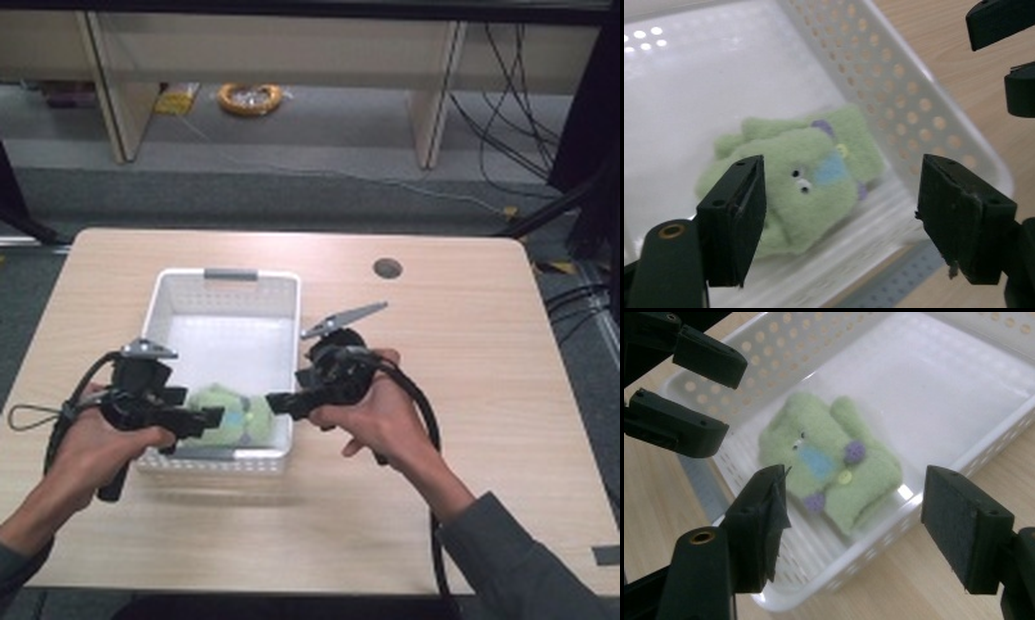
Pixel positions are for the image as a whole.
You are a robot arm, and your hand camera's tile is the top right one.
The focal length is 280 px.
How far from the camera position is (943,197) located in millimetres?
85

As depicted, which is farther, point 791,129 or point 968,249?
point 791,129

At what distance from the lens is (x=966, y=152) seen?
6.88 inches

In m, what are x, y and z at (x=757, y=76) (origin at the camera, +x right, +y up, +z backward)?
(-0.063, 0.068, -0.240)

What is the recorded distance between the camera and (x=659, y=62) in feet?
0.732

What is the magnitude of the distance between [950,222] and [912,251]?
0.142m

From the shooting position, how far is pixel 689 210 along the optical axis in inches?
7.23

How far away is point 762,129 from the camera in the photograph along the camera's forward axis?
0.174 meters

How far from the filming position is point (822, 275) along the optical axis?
186 millimetres

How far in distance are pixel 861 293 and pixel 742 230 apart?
0.144 meters

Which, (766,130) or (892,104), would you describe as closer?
(766,130)

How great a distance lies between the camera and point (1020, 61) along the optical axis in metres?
0.338

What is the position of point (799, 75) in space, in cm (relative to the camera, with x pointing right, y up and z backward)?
(-2.7, 7.2, -25.2)

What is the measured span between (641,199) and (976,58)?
353 mm

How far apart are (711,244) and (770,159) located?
86mm

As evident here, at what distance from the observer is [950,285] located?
0.207m

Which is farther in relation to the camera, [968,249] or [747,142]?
[747,142]
